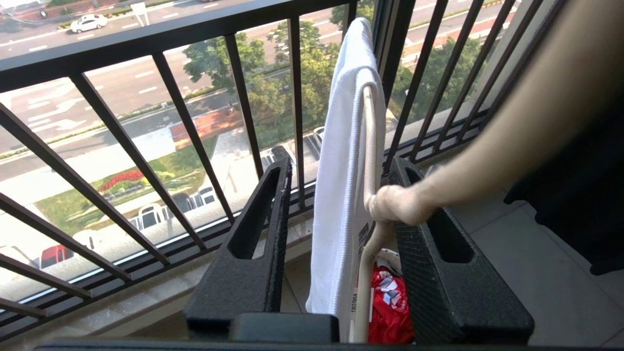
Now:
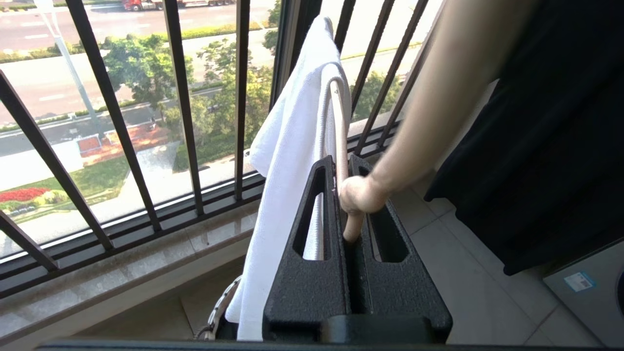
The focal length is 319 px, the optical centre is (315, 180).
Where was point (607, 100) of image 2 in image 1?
out of view
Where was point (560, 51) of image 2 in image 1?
out of view
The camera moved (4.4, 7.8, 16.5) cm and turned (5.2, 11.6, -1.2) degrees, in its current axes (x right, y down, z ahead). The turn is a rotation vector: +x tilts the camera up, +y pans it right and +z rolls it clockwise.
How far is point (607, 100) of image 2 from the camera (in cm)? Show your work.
Match in image 1: out of view, so can't triangulate
Estimated depth ≈ 54.0 cm
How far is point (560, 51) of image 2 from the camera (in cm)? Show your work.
Match in image 1: out of view, so can't triangulate
Estimated depth ≈ 56.2 cm
